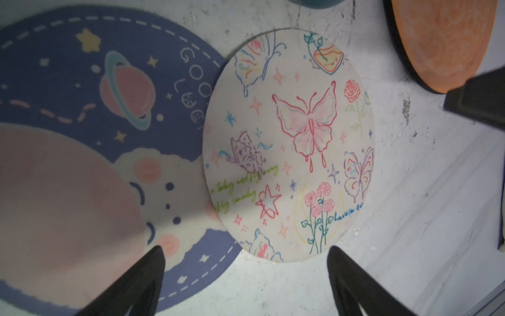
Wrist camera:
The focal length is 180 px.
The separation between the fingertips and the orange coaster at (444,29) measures 12 inches.
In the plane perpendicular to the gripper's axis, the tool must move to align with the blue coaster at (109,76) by 3 inches left and 3 inches up.
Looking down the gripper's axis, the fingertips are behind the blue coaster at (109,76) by 2 inches.
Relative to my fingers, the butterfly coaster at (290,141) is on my right.
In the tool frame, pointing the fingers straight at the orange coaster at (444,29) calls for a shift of 9 inches right and 5 inches up.
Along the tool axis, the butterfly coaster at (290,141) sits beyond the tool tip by 3 inches.
